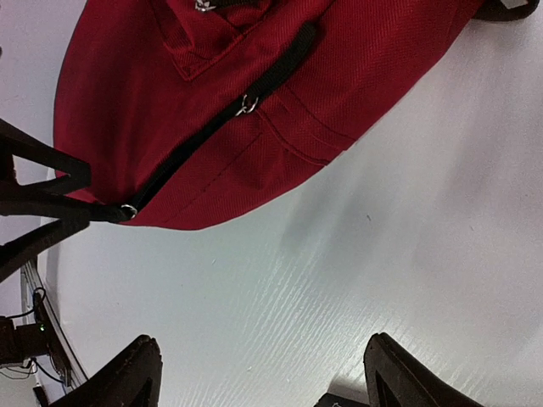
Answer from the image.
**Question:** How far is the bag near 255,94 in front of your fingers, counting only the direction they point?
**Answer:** 72mm.

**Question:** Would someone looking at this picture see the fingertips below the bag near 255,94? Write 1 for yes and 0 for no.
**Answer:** 1.

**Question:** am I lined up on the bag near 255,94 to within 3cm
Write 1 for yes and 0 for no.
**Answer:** 0

